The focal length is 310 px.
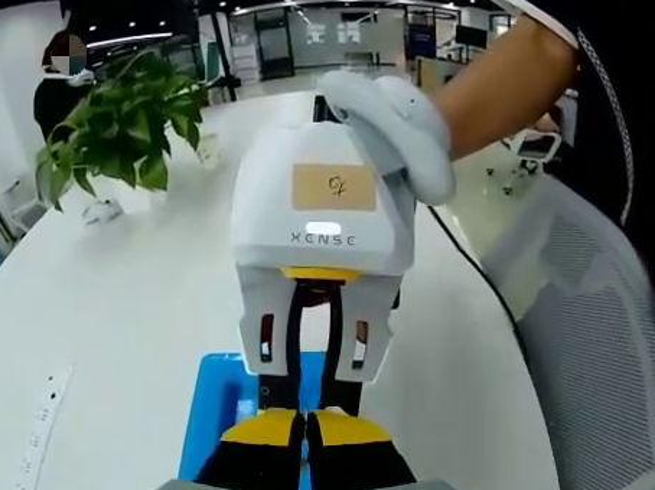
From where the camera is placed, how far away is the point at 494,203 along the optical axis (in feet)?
6.291

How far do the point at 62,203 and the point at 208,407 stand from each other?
0.998m

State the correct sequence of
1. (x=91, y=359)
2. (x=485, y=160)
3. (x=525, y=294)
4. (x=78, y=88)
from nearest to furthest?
(x=91, y=359), (x=525, y=294), (x=78, y=88), (x=485, y=160)

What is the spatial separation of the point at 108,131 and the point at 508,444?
0.697m

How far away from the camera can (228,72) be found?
60.71 inches

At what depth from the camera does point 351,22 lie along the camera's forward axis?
4.887 metres

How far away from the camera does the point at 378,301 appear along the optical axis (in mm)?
155

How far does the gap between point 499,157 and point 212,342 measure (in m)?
3.052

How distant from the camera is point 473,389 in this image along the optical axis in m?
0.259

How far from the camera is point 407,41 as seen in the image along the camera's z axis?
481.4cm

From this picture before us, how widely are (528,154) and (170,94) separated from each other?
7.124ft

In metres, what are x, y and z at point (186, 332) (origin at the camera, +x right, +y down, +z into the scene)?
(-0.172, 0.105, 0.335)

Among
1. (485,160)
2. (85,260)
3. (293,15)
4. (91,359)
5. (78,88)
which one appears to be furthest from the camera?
(293,15)

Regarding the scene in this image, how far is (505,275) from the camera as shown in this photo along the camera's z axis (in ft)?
1.248

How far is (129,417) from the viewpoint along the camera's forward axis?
0.785ft

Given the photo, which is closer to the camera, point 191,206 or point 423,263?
point 423,263

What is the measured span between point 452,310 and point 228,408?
0.275m

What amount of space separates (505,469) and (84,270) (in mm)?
704

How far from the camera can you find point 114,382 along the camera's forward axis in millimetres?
272

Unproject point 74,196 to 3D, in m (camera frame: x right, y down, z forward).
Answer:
(-0.857, -0.193, 0.772)

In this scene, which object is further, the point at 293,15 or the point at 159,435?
the point at 293,15

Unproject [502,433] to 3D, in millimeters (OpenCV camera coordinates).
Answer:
(174, 173, 216)

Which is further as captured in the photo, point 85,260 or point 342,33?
point 342,33
